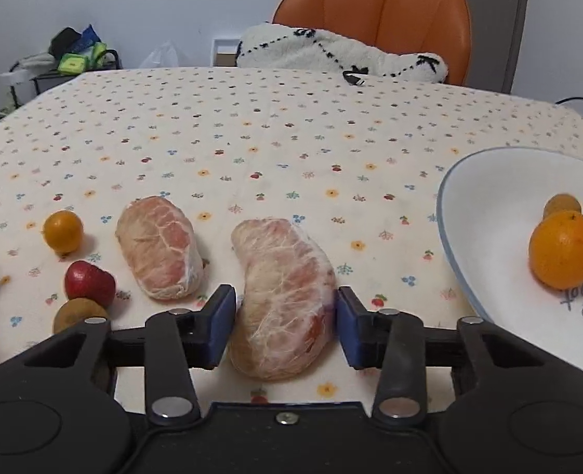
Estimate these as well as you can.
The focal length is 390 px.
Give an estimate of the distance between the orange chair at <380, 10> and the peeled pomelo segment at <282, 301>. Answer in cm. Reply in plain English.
Measured point to point, the orange chair at <380, 10> and the peeled pomelo segment at <282, 301> are 86.2 centimetres apart.

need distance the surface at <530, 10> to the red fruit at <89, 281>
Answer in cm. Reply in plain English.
Between the surface at <530, 10> and the red fruit at <89, 281>, the distance is 176.9 centimetres.

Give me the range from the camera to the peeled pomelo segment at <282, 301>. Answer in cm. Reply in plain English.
The peeled pomelo segment at <282, 301> has a depth from the camera of 13.4 centimetres.

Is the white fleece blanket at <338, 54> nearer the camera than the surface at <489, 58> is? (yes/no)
Yes

